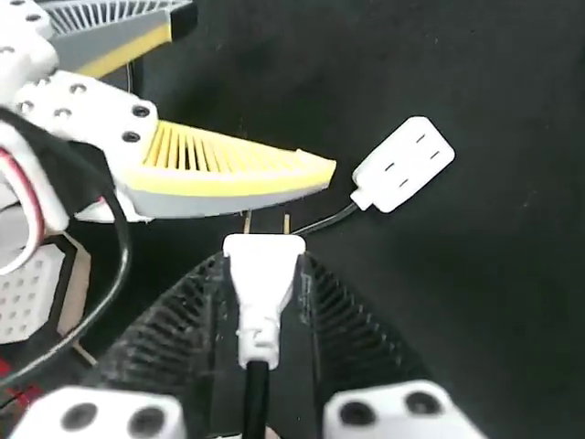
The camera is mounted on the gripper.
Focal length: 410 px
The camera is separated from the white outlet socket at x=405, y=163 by 8.8 in.
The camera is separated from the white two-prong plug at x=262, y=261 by 5.2 in.
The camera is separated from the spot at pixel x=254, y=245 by 5.3 in.
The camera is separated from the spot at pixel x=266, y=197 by 5.6 in.
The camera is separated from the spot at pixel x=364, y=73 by 9.1 in.
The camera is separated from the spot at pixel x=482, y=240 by 9.9 in.
